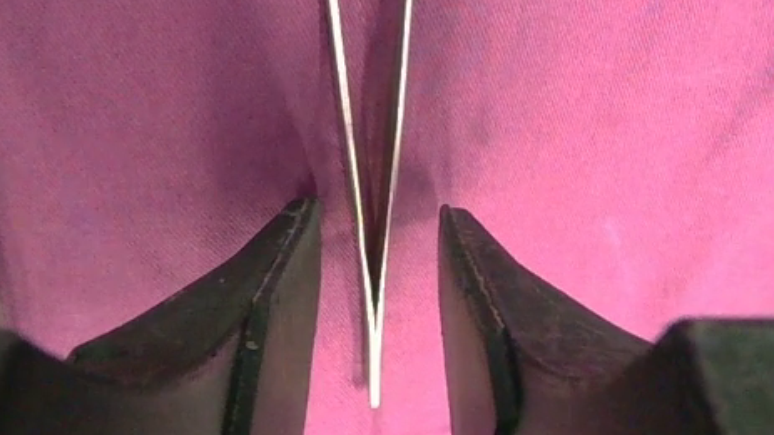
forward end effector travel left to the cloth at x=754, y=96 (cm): 3.4
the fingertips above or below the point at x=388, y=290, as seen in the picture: above
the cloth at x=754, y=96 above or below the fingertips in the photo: above
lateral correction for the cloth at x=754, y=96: right
